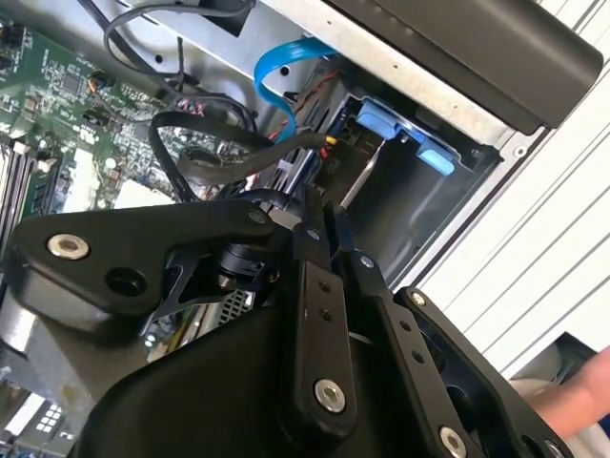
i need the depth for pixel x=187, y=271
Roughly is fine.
About 10 centimetres
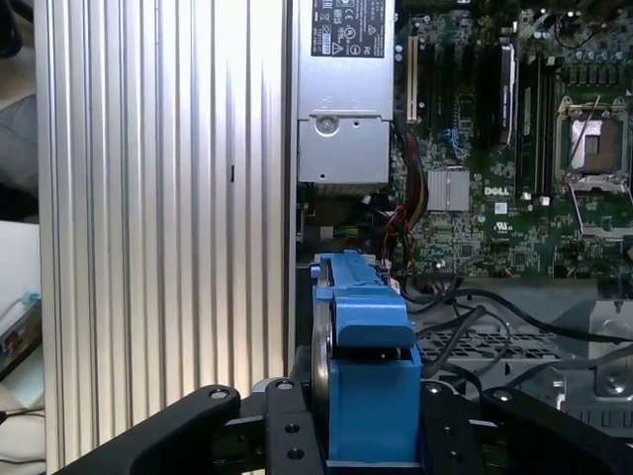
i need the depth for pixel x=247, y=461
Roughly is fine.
About 10 centimetres
